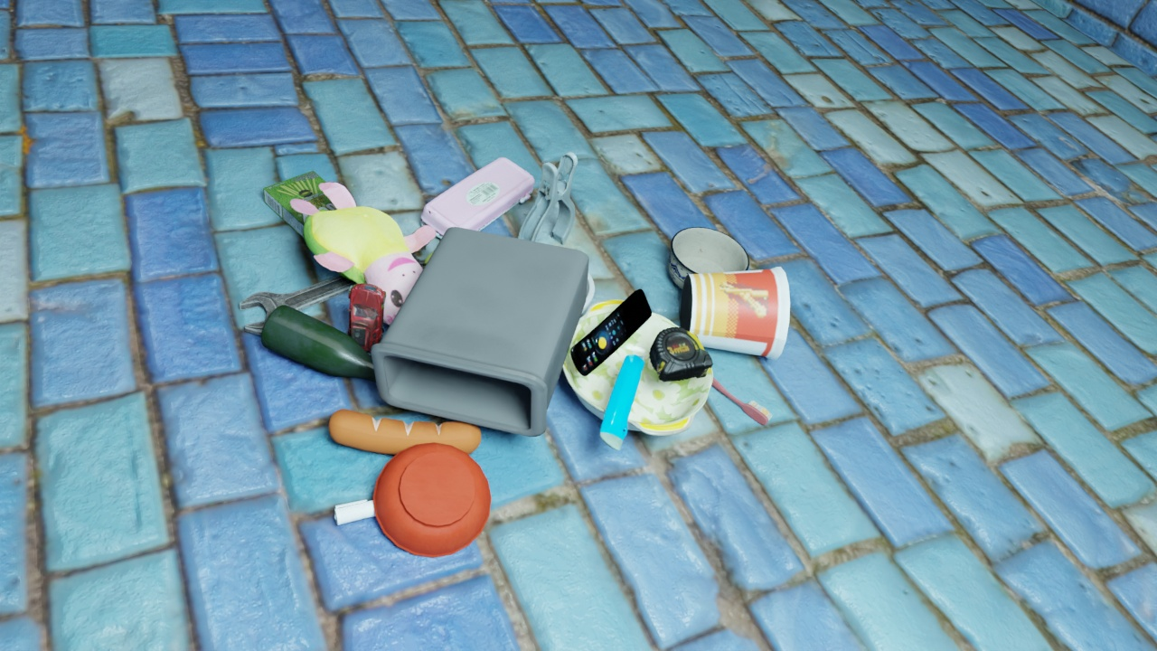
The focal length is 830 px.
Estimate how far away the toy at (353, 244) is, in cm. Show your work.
Opposite edges: (290, 202), (418, 277)
True span ≈ 18.9 cm
Apparent span = √((418 - 290)² + (277 - 202)²) = 148 px
Depth = focal length × true span / apparent span = 830 × 18.9 / 148 = 106.0 cm
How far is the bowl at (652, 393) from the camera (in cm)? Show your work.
Opposite edges: (570, 342), (708, 397)
True span ≈ 18.3 cm
Apparent span = √((708 - 570)² + (397 - 342)²) = 149 px
Depth = focal length × true span / apparent span = 830 × 18.3 / 149 = 101.9 cm
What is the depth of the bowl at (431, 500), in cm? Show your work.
Opposite edges: (373, 500), (490, 500)
True span ≈ 12.1 cm
Apparent span = 490 - 373 = 117 px
Depth = focal length × true span / apparent span = 830 × 12.1 / 117 = 85.8 cm
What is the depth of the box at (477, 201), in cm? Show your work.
Opposite edges: (436, 235), (529, 172)
True span ≈ 16.6 cm
Apparent span = √((529 - 436)² + (235 - 172)²) = 112 px
Depth = focal length × true span / apparent span = 830 × 16.6 / 112 = 123.0 cm
